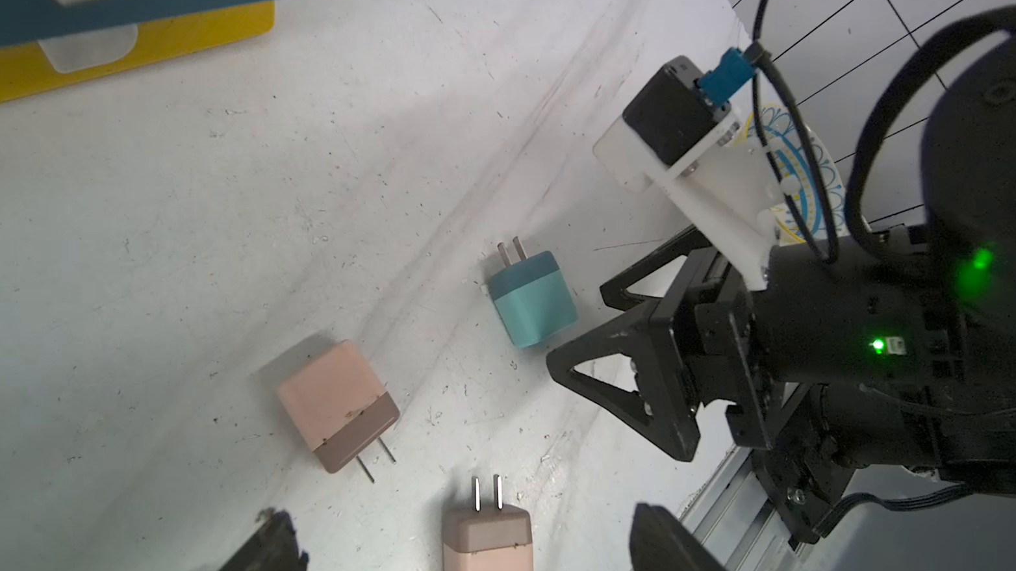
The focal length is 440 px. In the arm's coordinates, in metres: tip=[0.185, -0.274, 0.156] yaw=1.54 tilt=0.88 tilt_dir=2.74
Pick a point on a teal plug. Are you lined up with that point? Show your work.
Teal plug: at (529, 291)
Spot straight below the gripper: (341, 478)
Error right in the picture ≈ 0.095 m
Error up in the picture ≈ 0.093 m
Picture right, in the arm's axes = (cos(yaw), sin(yaw)) = (cos(1.54), sin(1.54)) = (0.031, 1.000)
Picture up, in the arm's axes = (-sin(yaw), cos(yaw)) = (-1.000, 0.031)
Move = error right · picture right + error up · picture up = 0.095 · (0.031, 1.000) + 0.093 · (-1.000, 0.031) = (-0.090, 0.098) m
Goal = tip + move = (0.185, -0.274) + (-0.090, 0.098) = (0.095, -0.176) m
Distance to move = √((-0.090)² + 0.098²) = 0.133 m
Lined up (within 0.02 m)? 0.133 ≥ 0.02, so no
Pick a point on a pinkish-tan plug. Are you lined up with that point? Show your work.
Pinkish-tan plug: at (490, 570)
Spot straight below the gripper: (341, 478)
Error right in the picture ≈ 0.068 m
Error up in the picture ≈ -0.038 m
Picture right, in the arm's axes = (cos(yaw), sin(yaw)) = (cos(1.54), sin(1.54)) = (0.031, 1.000)
Picture up, in the arm's axes = (-sin(yaw), cos(yaw)) = (-1.000, 0.031)
Move = error right · picture right + error up · picture up = 0.068 · (0.031, 1.000) + (-0.038) · (-1.000, 0.031) = (0.040, 0.067) m
Goal = tip + move = (0.185, -0.274) + (0.040, 0.067) = (0.225, -0.207) m
Distance to move = √(0.040² + 0.067²) = 0.078 m
Lined up (within 0.02 m)? 0.078 ≥ 0.02, so no
